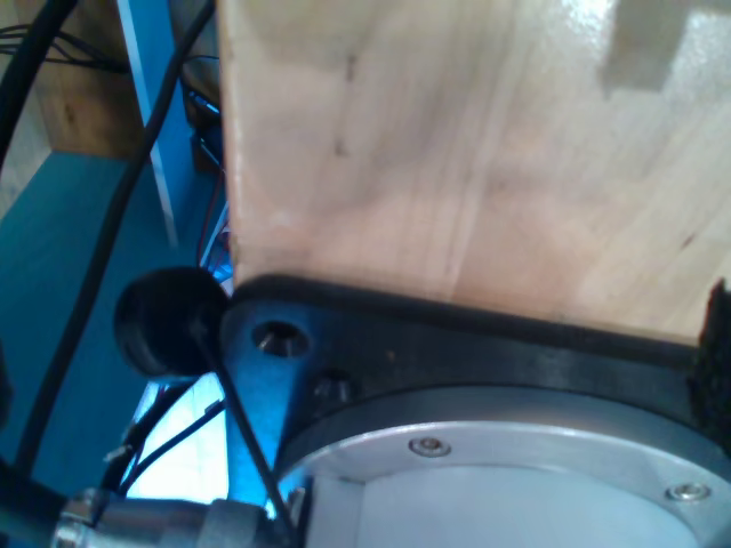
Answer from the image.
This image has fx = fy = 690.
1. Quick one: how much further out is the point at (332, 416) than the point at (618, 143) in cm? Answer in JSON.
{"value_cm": 4.9}
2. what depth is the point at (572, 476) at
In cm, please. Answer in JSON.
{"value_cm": 14.1}
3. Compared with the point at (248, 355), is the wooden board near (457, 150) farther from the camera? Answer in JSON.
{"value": false}
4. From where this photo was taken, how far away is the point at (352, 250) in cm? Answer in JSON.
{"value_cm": 11.9}
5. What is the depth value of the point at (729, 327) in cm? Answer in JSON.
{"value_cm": 12.2}
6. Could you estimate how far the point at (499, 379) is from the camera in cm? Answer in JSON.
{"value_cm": 13.3}
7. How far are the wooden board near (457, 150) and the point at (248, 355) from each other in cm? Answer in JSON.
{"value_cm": 5.9}
